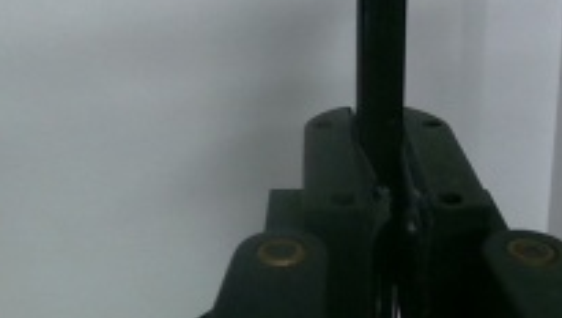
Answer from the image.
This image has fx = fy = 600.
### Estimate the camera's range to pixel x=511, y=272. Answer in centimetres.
7.0

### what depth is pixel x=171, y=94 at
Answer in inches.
6.7

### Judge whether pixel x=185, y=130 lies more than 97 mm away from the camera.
Yes

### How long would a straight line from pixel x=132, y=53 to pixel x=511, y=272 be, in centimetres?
12.5

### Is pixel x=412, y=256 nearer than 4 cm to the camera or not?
No

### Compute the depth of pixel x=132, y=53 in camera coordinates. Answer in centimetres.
16.6

